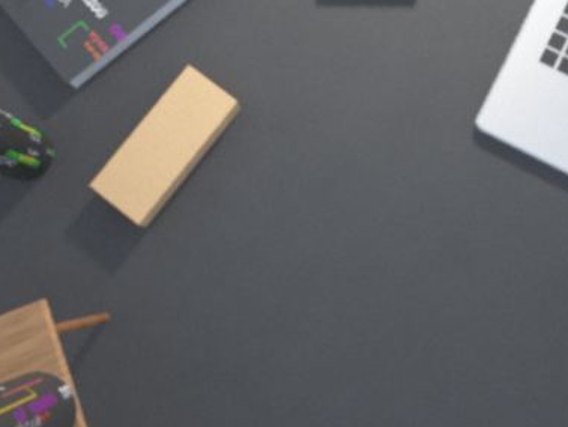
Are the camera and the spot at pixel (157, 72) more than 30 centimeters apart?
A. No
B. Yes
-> B.
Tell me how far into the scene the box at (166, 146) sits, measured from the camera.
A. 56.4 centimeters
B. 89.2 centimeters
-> A.
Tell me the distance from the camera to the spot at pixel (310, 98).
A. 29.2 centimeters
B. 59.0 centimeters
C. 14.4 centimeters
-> B.
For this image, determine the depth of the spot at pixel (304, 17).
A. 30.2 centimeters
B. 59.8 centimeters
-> B.
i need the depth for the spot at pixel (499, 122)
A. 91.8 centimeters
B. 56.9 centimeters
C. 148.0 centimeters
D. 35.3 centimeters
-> B.
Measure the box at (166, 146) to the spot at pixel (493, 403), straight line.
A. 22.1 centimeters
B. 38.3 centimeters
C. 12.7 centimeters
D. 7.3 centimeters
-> B.
